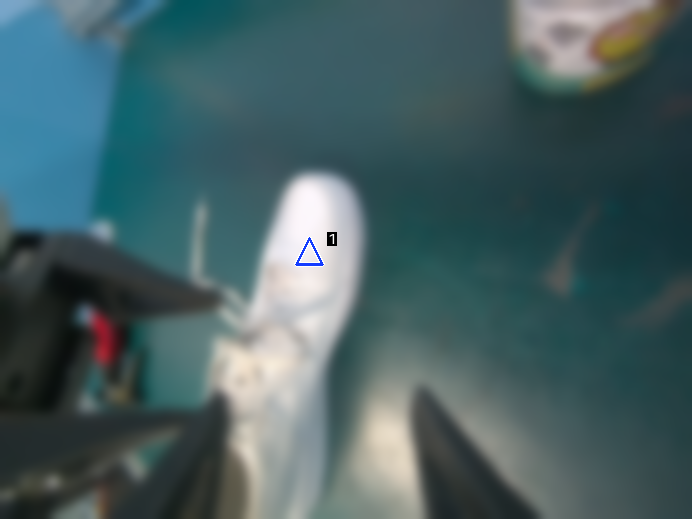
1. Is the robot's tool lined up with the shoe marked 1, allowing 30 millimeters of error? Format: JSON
{"value": true}
